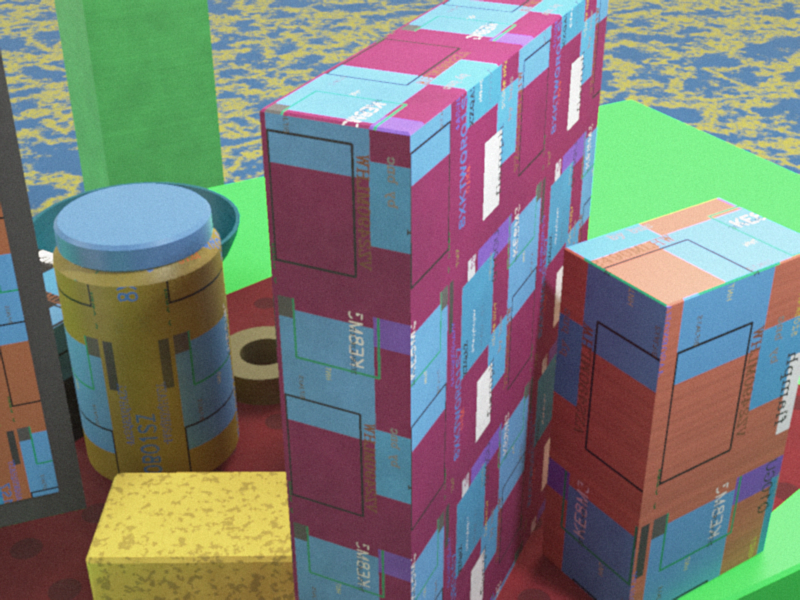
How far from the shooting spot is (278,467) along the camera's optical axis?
0.62 metres

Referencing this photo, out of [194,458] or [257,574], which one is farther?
[194,458]

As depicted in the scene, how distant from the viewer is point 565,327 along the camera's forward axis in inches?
19.26

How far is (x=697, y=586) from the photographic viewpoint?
536 millimetres

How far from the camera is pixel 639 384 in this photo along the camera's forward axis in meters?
0.46

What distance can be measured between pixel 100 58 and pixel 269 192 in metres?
1.56

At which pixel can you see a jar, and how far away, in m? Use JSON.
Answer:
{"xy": [147, 329], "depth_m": 0.551}

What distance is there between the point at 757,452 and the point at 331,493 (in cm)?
22.2

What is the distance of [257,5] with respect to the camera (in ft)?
12.70

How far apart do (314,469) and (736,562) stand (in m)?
0.26

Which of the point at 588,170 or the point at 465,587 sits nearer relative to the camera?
the point at 465,587

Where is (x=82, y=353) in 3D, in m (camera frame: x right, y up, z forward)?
(-0.164, -0.028, 0.568)

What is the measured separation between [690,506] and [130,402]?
0.28 m

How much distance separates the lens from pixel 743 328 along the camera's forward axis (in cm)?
46.5

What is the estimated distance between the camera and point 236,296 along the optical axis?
31.33 inches

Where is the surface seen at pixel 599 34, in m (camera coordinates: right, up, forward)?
(0.089, 0.119, 0.492)

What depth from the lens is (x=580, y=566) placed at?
0.53m
